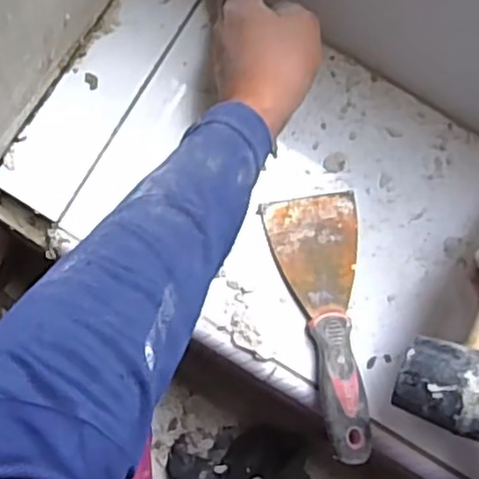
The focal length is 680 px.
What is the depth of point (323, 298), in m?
0.501
